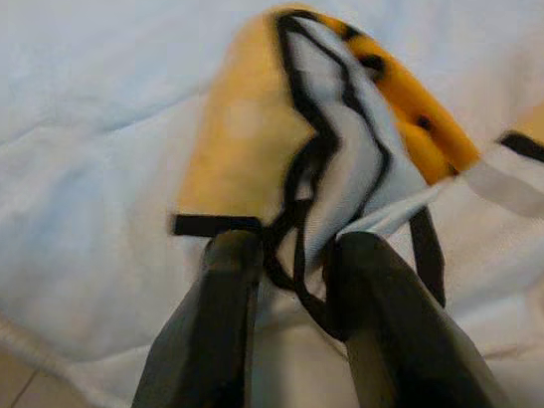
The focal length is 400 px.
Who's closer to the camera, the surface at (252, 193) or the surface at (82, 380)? The surface at (252, 193)
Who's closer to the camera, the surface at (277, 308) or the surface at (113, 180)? The surface at (277, 308)
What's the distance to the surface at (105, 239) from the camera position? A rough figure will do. 0.16 m
